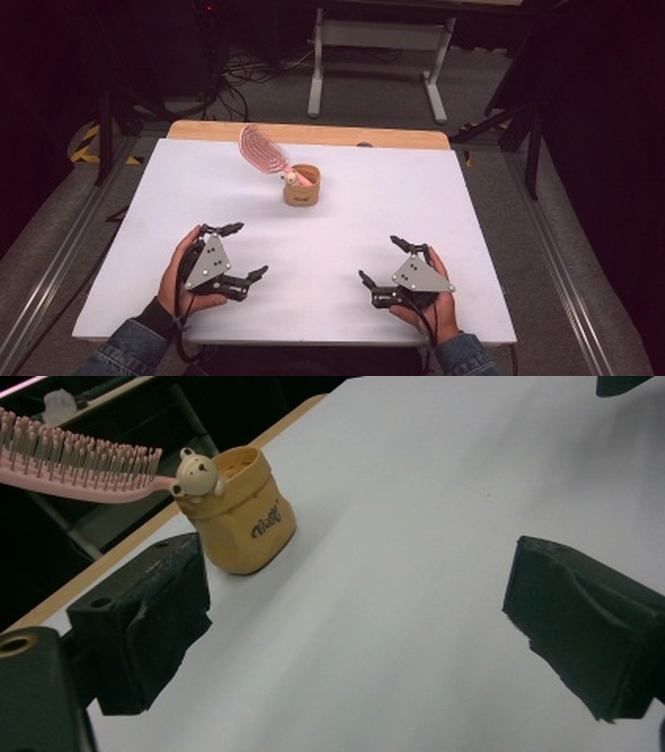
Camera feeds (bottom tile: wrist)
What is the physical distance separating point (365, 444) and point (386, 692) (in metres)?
0.31

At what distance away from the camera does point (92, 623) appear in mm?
63

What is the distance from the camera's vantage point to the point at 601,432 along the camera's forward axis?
272 mm

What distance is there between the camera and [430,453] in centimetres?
33.4

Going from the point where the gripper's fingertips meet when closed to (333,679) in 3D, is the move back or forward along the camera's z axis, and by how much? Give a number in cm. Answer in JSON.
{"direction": "forward", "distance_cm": 7.8}

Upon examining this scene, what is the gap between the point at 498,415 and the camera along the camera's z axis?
0.34 metres

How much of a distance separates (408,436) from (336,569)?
20.5 cm

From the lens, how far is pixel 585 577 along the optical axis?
0.07 meters

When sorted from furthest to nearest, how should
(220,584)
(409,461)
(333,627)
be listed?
(409,461), (220,584), (333,627)

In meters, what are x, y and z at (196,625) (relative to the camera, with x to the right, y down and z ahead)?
(-0.036, 0.016, 0.089)

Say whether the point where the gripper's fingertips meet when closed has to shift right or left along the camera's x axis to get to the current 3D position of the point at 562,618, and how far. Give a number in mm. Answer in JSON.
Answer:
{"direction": "right", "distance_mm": 43}

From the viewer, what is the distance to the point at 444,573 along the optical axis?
219 mm

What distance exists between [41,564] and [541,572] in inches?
67.47

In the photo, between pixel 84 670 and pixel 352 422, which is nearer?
pixel 84 670

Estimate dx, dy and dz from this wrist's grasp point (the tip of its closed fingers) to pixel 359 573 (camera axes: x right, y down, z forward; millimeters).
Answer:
(10, 5, 132)

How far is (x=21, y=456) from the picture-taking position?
17.1cm

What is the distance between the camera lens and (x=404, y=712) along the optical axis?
0.539 ft

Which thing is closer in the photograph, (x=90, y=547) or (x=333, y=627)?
(x=333, y=627)

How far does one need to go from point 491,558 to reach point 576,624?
0.15 m

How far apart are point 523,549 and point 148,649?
9.2 cm

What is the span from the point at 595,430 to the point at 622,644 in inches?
11.63

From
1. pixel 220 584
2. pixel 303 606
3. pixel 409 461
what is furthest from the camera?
pixel 409 461

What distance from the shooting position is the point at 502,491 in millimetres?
258

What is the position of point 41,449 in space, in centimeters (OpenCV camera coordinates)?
(-15.0, -5.9, 17.4)

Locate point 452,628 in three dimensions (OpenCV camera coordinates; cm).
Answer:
(6.6, 3.6, 18.8)

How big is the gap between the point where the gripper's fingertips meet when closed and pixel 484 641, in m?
0.10

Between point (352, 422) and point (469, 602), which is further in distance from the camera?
point (352, 422)
